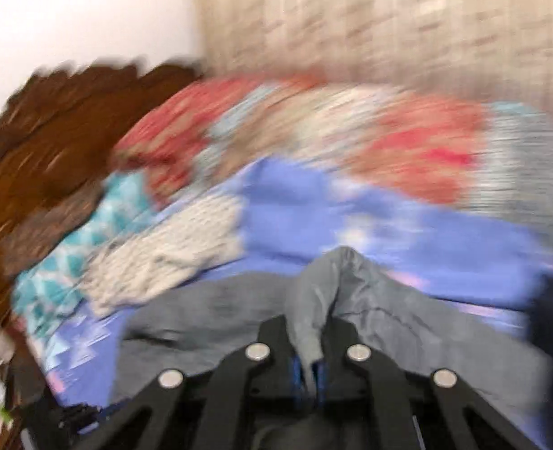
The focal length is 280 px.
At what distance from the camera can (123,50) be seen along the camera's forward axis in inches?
34.55

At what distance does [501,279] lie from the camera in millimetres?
360

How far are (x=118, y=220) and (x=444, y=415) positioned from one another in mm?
832

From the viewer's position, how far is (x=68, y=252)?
578 mm

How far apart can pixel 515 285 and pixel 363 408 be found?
47.9 cm

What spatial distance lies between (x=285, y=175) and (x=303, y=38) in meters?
0.804

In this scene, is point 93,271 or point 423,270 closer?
point 423,270

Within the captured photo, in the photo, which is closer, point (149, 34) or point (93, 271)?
point (93, 271)

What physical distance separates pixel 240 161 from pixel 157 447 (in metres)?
0.701

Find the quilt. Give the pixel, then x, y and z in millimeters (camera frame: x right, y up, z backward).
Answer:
[413,146], at (291, 172, -526)

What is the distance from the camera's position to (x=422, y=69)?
0.855 metres

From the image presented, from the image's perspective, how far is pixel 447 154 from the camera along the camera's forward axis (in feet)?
1.612

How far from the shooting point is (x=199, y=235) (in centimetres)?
59.3

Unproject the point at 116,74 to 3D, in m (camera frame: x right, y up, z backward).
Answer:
(-0.675, 0.617, -0.876)

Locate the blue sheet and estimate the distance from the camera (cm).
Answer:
[301,209], 58.7 cm

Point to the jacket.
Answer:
(337, 290)

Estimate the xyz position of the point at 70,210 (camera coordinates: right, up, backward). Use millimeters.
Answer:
(-588, 46, -623)

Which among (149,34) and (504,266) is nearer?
(504,266)

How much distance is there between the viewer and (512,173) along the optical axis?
40.1 centimetres

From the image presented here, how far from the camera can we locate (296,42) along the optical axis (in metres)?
1.031
